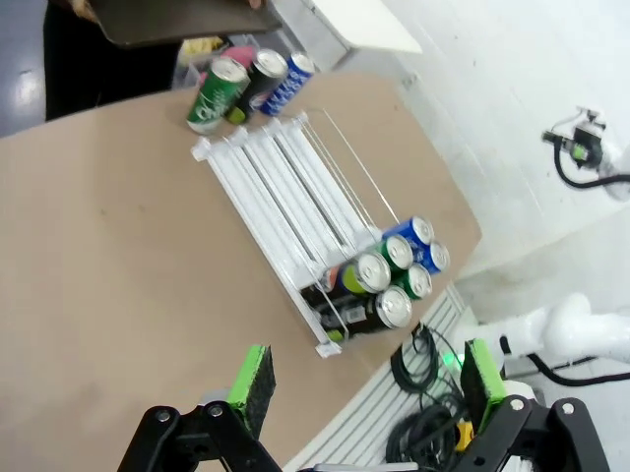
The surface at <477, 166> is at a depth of 70.8 in.
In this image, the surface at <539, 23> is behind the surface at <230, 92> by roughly 31.4 in.
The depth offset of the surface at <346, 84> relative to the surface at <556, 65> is -18.5 in.
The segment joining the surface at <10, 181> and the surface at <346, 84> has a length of 29.7 in.
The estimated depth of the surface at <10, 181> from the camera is 13.4 in.
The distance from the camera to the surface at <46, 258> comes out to 13.8 in.
